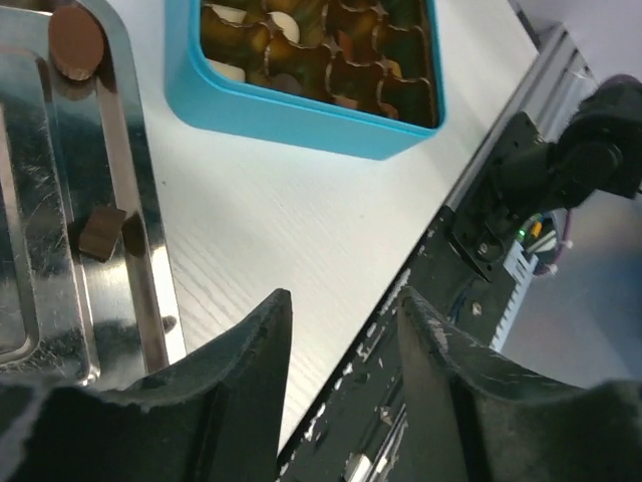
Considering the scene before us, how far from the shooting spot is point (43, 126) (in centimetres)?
23.0

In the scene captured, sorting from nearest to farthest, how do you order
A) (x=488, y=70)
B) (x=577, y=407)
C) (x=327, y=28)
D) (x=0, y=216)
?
(x=577, y=407)
(x=0, y=216)
(x=327, y=28)
(x=488, y=70)

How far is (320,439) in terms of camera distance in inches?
11.02

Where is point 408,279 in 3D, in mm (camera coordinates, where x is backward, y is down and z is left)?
(-342, 31, -70)

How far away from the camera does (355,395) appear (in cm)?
29.8

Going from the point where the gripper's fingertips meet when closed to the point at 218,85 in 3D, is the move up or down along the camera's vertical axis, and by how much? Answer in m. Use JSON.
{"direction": "up", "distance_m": 0.100}

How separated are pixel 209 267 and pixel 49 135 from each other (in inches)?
4.18

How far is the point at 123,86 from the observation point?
248mm

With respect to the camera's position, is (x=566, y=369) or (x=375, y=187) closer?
(x=375, y=187)

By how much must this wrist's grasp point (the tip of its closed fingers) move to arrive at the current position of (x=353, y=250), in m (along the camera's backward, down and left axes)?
(-0.171, -0.012, -0.016)

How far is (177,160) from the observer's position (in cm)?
26.4

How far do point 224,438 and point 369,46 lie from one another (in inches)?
12.11

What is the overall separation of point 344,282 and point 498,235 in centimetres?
17.8

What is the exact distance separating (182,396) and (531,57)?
0.570 metres

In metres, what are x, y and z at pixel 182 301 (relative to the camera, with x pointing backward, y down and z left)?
(-0.252, 0.035, 0.079)

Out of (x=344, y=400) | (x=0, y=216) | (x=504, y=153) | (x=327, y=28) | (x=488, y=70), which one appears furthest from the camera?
(x=488, y=70)

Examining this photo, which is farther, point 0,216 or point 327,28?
point 327,28

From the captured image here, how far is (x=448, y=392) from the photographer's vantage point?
0.220 ft

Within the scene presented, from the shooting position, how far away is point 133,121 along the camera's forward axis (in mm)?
248

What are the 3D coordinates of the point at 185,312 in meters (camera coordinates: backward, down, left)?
(-0.252, 0.041, 0.077)

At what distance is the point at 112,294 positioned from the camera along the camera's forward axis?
0.233 m

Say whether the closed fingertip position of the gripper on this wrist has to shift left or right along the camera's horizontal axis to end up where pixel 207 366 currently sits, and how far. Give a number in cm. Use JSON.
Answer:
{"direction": "left", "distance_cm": 3.0}

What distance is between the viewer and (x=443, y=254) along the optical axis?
367 millimetres

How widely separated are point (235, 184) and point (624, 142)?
0.275 m

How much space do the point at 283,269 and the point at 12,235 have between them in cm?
14.4

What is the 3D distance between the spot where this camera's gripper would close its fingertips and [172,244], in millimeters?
142
